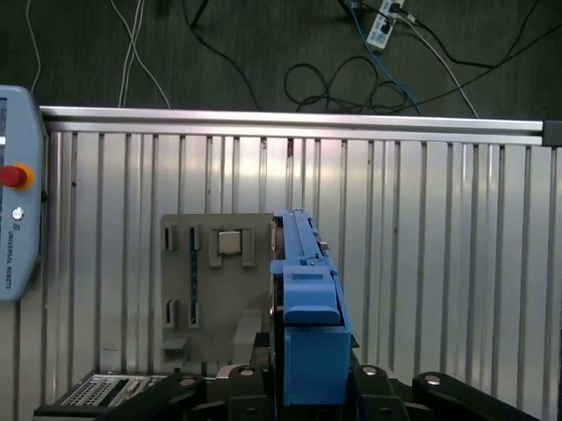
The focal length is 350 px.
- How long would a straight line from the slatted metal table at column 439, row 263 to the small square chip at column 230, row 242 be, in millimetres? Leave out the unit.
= 313
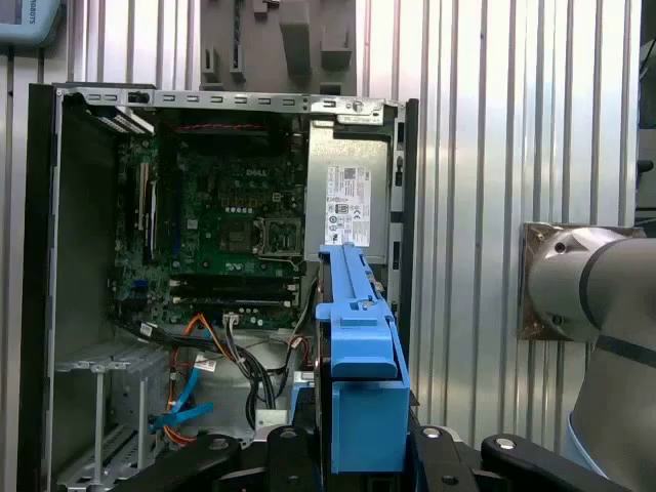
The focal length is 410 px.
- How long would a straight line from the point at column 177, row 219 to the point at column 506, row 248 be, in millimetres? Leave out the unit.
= 441
